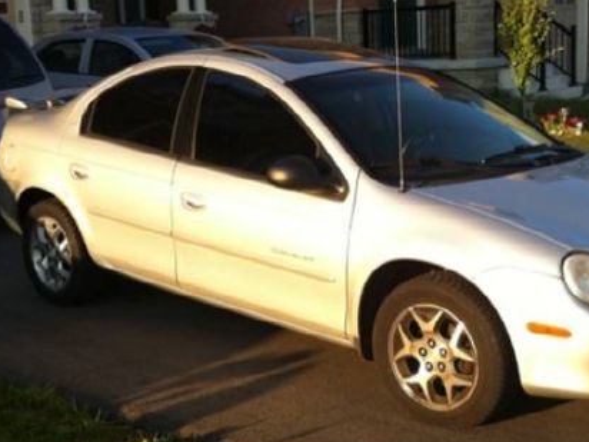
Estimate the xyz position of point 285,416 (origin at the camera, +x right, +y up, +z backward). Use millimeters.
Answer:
(-41, -874, -4744)

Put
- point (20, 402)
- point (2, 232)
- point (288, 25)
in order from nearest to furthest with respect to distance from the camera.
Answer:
point (20, 402), point (2, 232), point (288, 25)

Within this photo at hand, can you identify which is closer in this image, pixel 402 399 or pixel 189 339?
pixel 402 399

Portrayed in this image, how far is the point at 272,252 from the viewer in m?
5.09

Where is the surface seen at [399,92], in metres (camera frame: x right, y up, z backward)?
(0.53, 0.65, -5.36)

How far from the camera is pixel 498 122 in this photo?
18.8 ft

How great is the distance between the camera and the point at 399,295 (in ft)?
15.0

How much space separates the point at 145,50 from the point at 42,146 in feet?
16.6

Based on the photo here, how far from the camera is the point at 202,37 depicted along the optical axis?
41.1 feet

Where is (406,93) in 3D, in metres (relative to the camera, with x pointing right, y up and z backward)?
(0.59, 0.67, -5.58)

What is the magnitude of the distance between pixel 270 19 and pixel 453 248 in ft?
63.3

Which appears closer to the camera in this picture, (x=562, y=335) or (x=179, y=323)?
(x=562, y=335)

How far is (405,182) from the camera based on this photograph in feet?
15.8

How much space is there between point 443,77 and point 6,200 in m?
2.99

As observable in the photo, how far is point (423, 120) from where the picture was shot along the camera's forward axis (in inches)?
213

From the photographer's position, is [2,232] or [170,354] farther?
[2,232]

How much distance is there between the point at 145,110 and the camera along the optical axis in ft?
19.9

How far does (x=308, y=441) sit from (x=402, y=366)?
0.52m

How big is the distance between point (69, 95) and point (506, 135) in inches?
207

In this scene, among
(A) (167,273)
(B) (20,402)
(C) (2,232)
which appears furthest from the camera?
(C) (2,232)

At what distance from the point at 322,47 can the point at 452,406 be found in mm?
2436

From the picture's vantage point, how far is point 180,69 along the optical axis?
19.3ft

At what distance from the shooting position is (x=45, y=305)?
675 centimetres
